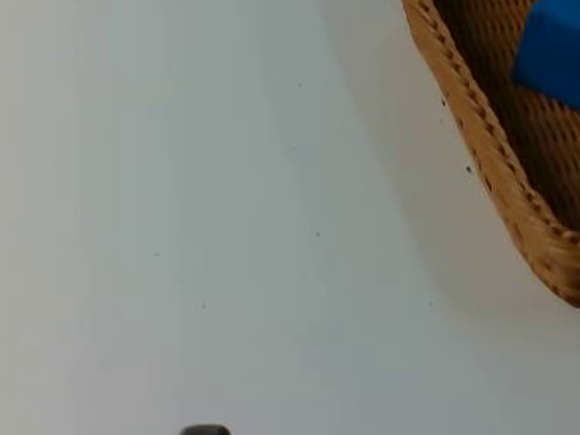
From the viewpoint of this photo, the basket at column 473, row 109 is 19.3 in away.
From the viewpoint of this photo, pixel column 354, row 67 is 23.9 in away.
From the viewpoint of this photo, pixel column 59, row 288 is 19.2 in away.
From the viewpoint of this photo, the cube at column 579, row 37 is 21.1 in away.
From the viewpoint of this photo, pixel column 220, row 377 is 18.0 in away.
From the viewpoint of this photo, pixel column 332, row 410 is 17.6 in away.
